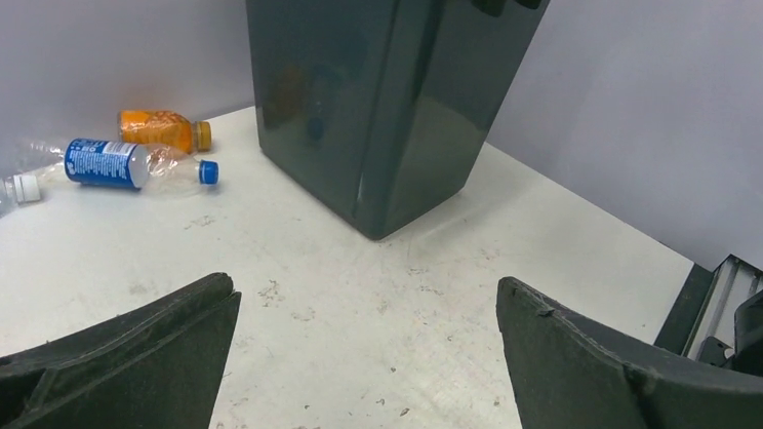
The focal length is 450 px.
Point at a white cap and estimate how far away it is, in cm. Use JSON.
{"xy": [27, 187], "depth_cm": 51.6}
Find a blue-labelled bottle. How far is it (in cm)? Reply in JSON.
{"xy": [153, 168], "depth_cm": 55.8}
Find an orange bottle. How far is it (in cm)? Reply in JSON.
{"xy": [147, 125], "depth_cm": 58.8}
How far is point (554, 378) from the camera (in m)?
0.098
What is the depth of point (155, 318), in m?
0.100
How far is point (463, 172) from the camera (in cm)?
64.5
